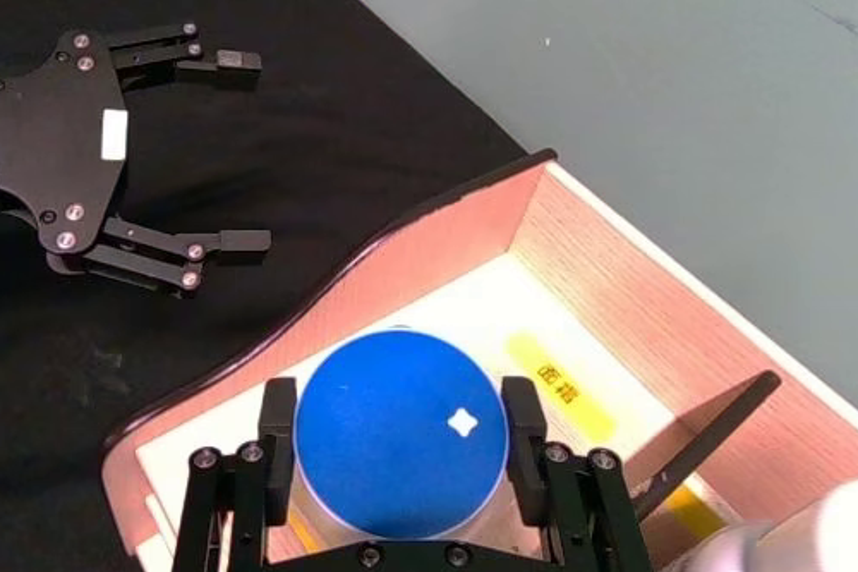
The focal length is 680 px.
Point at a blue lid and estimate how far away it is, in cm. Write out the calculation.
Position in the image: (393, 432)
Edges: (296, 434), (507, 434)
Span in the image = 507 − 296 = 211 px
Real span ≈ 4.6 cm
Distance from the camera = focal length × real span ÷ span in the image = 680 × 4.6 ÷ 211 = 14.8 cm
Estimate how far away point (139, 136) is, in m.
0.448
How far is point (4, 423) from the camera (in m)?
0.297
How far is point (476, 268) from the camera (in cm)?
29.3
